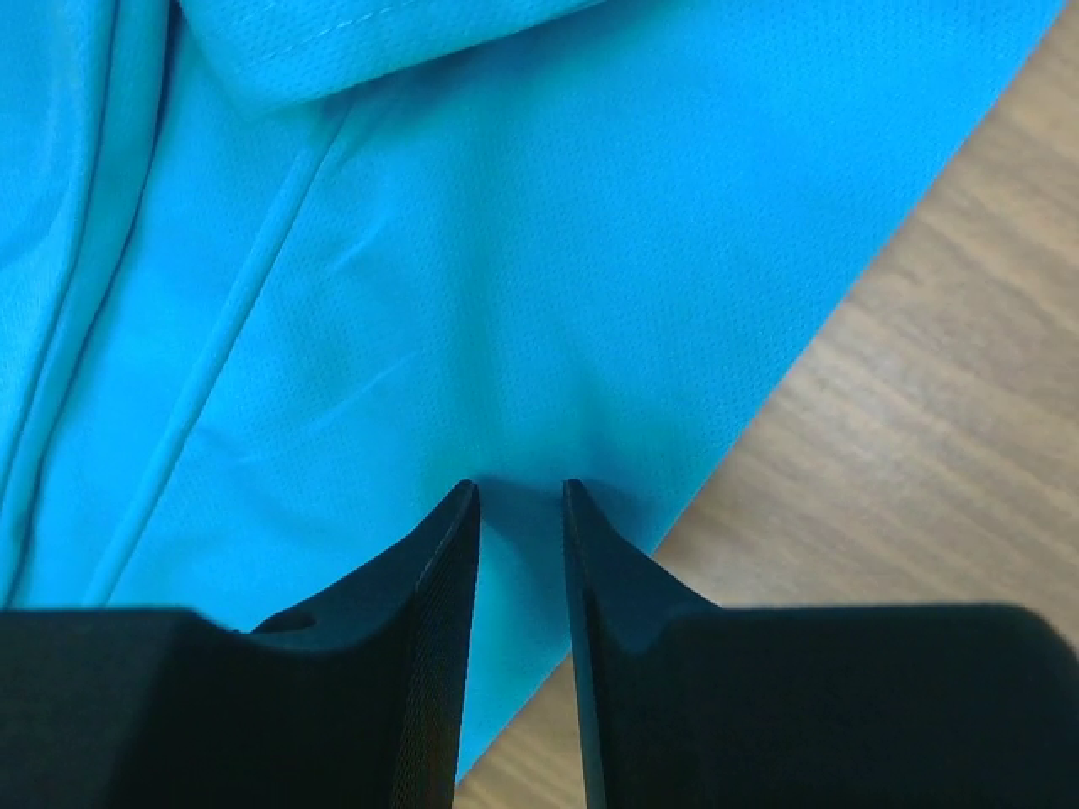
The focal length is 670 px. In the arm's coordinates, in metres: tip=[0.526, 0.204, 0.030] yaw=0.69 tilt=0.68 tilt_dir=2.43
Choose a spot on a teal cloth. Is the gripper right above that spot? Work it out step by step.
Teal cloth: at (346, 257)
Where the gripper would land: (523, 488)
Gap right in the image ~ -0.038 m
Gap up in the image ~ 0.053 m
Image right, in the arm's axes = (cos(yaw), sin(yaw)) = (cos(0.69), sin(0.69)) = (0.771, 0.637)
Image up, in the arm's axes = (-sin(yaw), cos(yaw)) = (-0.637, 0.771)
Move = gap right * image right + gap up * image up = -0.038 * (0.771, 0.637) + 0.053 * (-0.637, 0.771) = (-0.063, 0.017) m
New position = tip + move = (0.526, 0.204) + (-0.063, 0.017) = (0.463, 0.221) m
Distance to move = sqrt((-0.063)**2 + 0.017**2) = 0.065 m
Lined up (within 0.02 m)? 0.065 >= 0.02, so no
